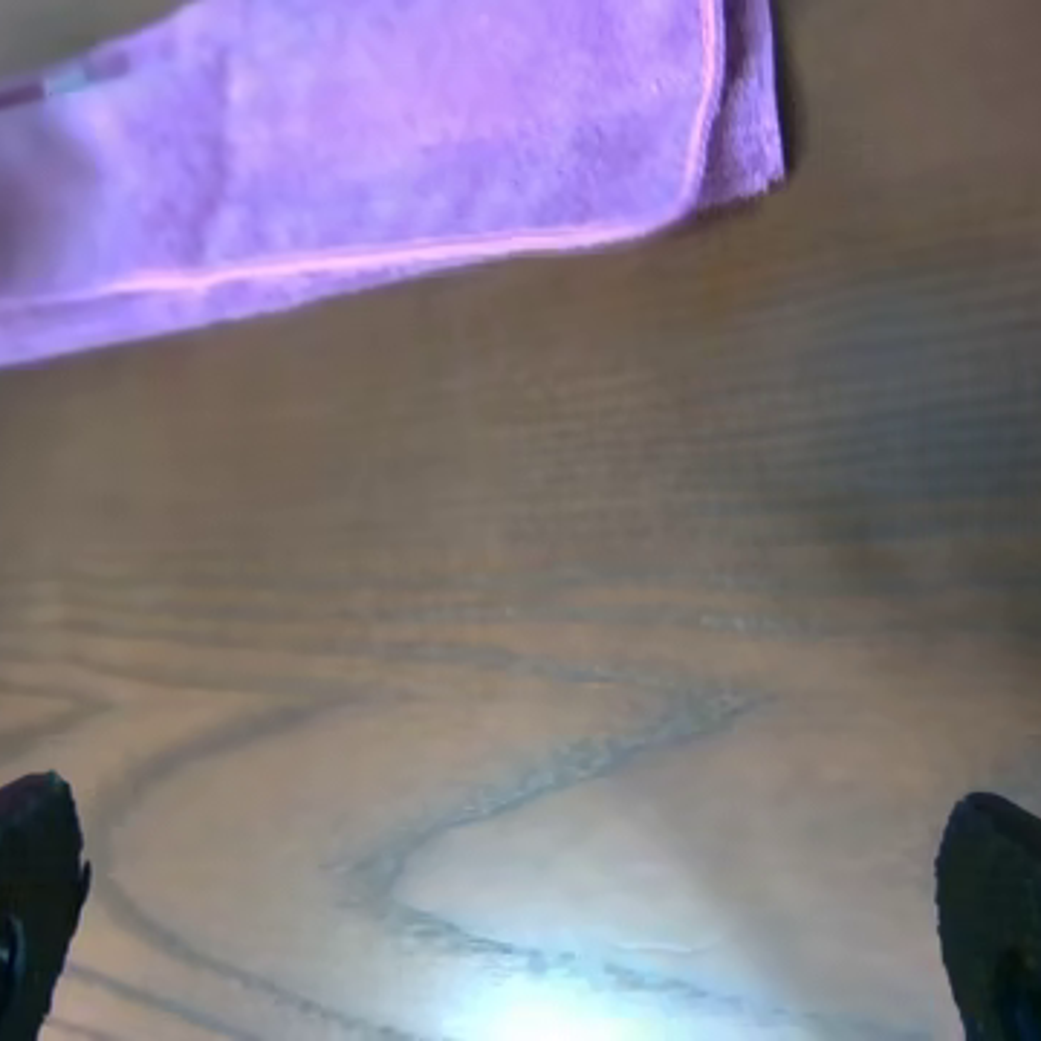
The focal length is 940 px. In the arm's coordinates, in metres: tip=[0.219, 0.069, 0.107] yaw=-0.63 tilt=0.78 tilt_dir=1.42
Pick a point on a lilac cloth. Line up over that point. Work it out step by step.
Lilac cloth: at (284, 154)
Spot straight below the gripper: (741, 803)
Offset right in the image ~ -0.120 m
Offset up in the image ~ 0.181 m
Image right, in the arm's axes = (cos(yaw), sin(yaw)) = (cos(-0.63), sin(-0.63)) = (0.808, -0.589)
Image up, in the arm's axes = (-sin(yaw), cos(yaw)) = (0.589, 0.808)
Move = offset right * image right + offset up * image up = -0.120 * (0.808, -0.589) + 0.181 * (0.589, 0.808) = (0.010, 0.217) m
New position = tip + move = (0.219, 0.069) + (0.010, 0.217) = (0.229, 0.286) m
Length of the move = sqrt(0.010**2 + 0.217**2) = 0.217 m
Lined up before moving (within 0.02 m)? 0.217 >= 0.02, so no
